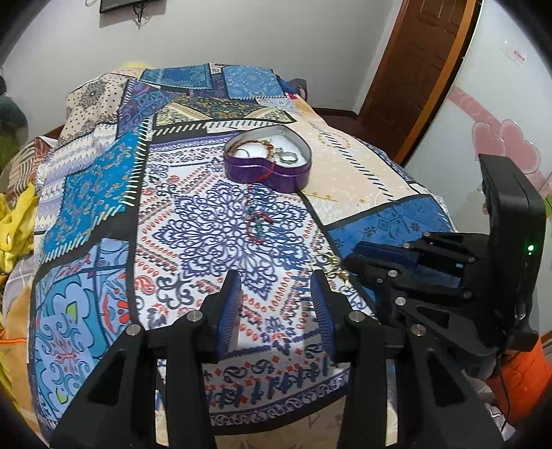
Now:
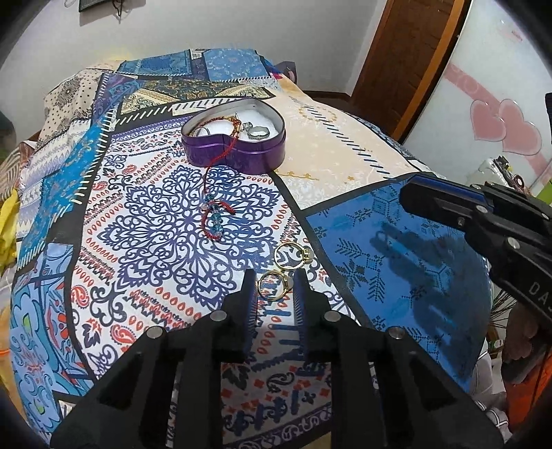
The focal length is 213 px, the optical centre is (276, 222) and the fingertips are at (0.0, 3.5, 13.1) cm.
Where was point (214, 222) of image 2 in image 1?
[257, 230]
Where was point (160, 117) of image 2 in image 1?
[196, 133]
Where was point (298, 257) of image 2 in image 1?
[323, 260]
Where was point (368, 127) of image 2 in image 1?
[376, 153]
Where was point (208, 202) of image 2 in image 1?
[251, 213]
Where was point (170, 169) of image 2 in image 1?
[212, 183]
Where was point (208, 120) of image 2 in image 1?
[243, 141]
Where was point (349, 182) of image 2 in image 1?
[360, 204]
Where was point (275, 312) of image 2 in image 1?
[308, 299]
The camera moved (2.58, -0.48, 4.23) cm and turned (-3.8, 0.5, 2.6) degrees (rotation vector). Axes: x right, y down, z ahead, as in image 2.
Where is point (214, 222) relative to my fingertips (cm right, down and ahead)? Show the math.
Match in image 1: (257, 230)
Lens distortion: small
With the camera's turn undone = (257, 230) rotated by (3.8, -0.5, -2.6) degrees = (255, 217)
Parallax in x = 255 - 214 = 41 px
Pixels from centre = 255 - 276 = -21 px
Depth = (focal length * move right - pixels from centre * move ahead) / parallax = (213 * 2.58 - (-21) * 4.23) / 41 = (549.54 - (-88.83)) / 41 = 638.37 / 41 = 15.6 cm
Right of the camera: about -4.7 cm
Down from the camera: about 0.0 cm
Offset = (right, down, depth) - fingertips = (-4.7, 0.0, 15.6) - (0.0, 3.5, 13.1) = (-4.7, -3.5, 2.5) cm
Would closing now pinch that exact spot? no
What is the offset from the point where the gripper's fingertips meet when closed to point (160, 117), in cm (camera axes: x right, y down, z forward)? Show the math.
Match in image 1: (196, 133)
Lens distortion: too large to triangulate
Depth by eye: about 22.0 cm
Right of the camera: about -15.0 cm
Down from the camera: about -13.5 cm
Offset = (right, down, depth) - fingertips = (-15.0, -13.5, 22.0) - (0.0, 3.5, 13.1) = (-15.0, -17.0, 8.9) cm
Would closing now pinch that exact spot? no
